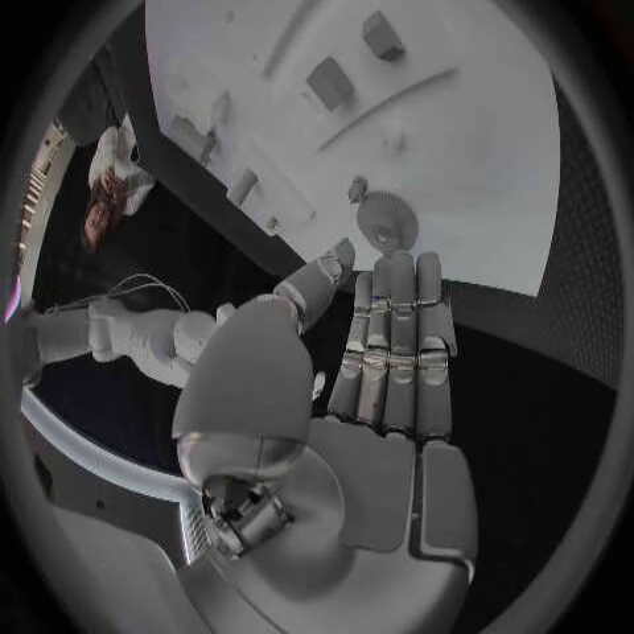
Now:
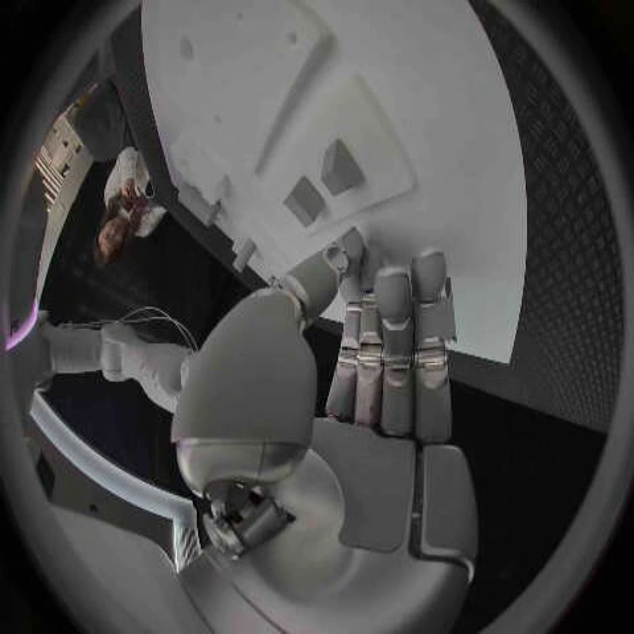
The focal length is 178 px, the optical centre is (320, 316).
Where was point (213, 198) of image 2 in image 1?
[208, 125]
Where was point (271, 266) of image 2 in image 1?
[272, 199]
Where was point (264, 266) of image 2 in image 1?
[264, 202]
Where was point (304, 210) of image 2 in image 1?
[332, 86]
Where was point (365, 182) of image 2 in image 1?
[403, 56]
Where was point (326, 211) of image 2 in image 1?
[353, 99]
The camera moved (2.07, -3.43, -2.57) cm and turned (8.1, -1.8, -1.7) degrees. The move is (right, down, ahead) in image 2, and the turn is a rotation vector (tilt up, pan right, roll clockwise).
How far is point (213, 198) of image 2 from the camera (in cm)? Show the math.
Same point in image 1: (208, 125)
Lens distortion: too large to triangulate
Depth ~ 17.2 cm
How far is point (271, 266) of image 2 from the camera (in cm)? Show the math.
Same point in image 1: (272, 199)
Lens distortion: too large to triangulate
Depth ~ 27.1 cm
